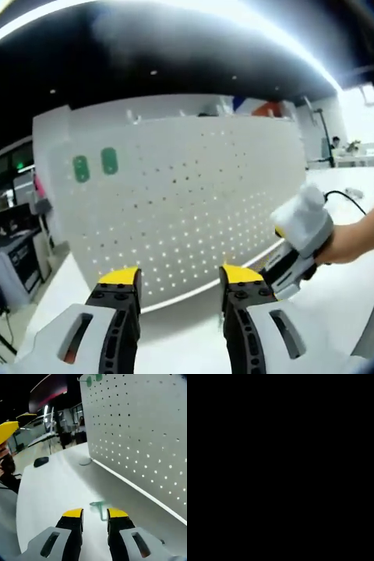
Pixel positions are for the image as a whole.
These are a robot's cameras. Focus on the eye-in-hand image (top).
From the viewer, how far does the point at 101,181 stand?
0.814ft

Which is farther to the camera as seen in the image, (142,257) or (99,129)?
(99,129)

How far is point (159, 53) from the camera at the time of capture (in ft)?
5.497

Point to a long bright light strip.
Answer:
[244, 17]

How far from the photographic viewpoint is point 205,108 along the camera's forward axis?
3.156 metres

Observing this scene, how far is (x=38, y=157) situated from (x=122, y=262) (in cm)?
281.1

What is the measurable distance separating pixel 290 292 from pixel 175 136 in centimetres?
31.7

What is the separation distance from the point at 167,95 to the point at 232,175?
308.7cm

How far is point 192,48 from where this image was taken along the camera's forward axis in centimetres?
170.9

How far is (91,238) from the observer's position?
0.791 ft

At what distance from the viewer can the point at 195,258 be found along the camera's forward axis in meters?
0.320

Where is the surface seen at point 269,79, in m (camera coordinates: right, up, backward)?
(1.854, 2.343, -2.738)

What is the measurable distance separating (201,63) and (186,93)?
36.56 inches

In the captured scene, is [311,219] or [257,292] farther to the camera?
[311,219]

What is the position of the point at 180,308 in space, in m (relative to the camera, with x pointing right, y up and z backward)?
(-0.010, -0.254, -0.280)

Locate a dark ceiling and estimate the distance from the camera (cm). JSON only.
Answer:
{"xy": [160, 55], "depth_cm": 170.9}

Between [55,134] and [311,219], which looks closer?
[311,219]

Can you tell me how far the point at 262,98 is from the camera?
3.661m

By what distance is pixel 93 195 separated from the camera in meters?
0.243
